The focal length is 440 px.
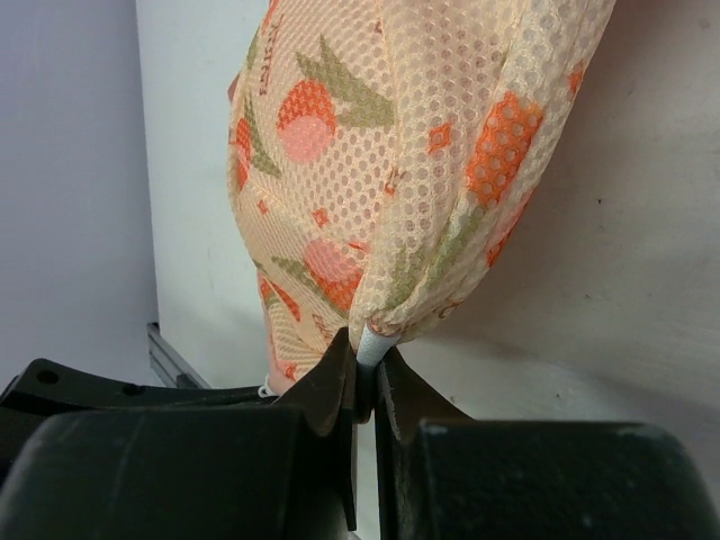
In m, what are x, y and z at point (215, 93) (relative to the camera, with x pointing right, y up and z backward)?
(-0.134, 0.160, -0.385)

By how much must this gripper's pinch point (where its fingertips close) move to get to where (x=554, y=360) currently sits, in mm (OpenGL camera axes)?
(64, -11, -1)

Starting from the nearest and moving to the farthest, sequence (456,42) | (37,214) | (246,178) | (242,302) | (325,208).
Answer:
(456,42), (325,208), (246,178), (242,302), (37,214)

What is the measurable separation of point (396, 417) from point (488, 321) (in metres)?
0.105

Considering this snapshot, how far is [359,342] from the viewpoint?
125mm

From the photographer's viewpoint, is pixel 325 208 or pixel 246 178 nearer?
pixel 325 208

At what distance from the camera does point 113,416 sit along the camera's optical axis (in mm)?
35

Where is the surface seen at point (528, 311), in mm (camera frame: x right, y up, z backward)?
(56, -12, -156)

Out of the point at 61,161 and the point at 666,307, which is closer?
the point at 666,307

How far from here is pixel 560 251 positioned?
144 millimetres

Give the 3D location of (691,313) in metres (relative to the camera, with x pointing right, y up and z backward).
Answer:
(0.086, -0.010, -0.117)

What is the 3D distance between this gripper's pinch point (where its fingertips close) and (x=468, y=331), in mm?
52

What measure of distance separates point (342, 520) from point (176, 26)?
0.529 metres

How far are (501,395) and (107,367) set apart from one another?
0.683 meters

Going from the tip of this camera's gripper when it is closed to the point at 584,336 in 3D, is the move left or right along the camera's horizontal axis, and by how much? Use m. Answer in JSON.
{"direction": "right", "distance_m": 0.070}

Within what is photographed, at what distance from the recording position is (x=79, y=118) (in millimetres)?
603

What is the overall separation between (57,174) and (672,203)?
70.8 centimetres

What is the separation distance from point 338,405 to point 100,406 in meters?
0.147

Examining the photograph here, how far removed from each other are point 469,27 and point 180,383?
54.9 centimetres

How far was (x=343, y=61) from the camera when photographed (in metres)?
0.125

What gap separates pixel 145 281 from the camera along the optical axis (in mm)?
686

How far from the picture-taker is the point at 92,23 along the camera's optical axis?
599 millimetres

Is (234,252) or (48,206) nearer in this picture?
(234,252)

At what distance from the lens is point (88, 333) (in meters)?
0.649

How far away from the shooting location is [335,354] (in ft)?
0.379

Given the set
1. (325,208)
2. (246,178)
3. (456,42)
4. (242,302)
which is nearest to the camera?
(456,42)

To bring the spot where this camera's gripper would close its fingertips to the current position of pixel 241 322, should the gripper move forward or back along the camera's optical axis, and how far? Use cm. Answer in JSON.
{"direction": "forward", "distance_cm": 23.4}
